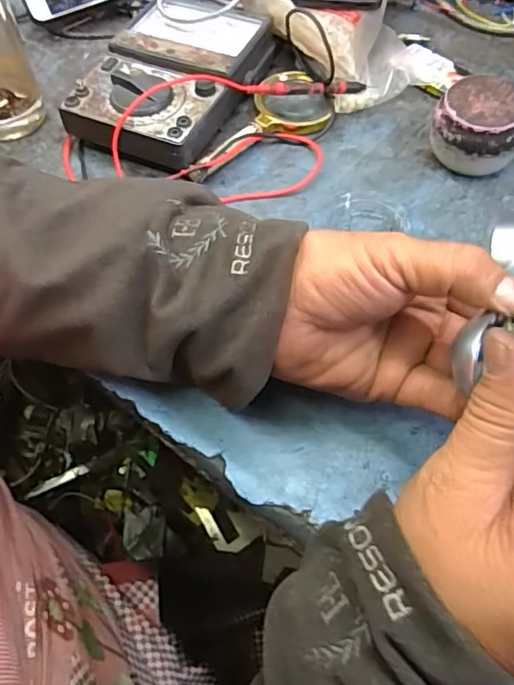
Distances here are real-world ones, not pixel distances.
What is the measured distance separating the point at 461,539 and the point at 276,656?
0.303 feet

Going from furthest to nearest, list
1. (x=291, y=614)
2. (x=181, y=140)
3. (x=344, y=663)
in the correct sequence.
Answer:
(x=181, y=140) > (x=291, y=614) > (x=344, y=663)

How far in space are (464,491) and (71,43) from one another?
1.685 ft

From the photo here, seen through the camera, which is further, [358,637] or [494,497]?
[358,637]

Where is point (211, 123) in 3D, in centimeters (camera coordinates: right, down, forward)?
(-3.6, -17.1, 40.4)

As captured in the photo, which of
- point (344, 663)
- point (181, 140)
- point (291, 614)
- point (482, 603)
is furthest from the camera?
point (181, 140)

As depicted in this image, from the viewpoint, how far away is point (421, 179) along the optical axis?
409mm

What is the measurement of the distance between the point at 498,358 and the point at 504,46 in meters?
0.423

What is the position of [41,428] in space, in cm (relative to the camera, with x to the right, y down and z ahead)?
(-44.2, 15.8, 118.5)

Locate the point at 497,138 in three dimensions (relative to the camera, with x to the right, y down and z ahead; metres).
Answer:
(0.162, -0.142, 0.367)

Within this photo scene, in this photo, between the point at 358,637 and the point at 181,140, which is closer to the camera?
the point at 358,637

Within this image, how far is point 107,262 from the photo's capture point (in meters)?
0.266

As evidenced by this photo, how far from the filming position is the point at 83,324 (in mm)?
275

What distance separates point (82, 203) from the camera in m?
0.290

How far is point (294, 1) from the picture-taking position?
431 millimetres

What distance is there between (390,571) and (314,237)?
142 mm

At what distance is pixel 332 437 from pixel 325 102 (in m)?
0.272

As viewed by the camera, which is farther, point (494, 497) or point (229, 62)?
point (229, 62)

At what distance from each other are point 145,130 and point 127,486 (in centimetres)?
85.9

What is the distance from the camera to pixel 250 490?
0.310 metres

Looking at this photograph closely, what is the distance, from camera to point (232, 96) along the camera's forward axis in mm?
435

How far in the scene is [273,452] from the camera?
1.048 feet

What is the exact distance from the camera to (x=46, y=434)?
1185mm
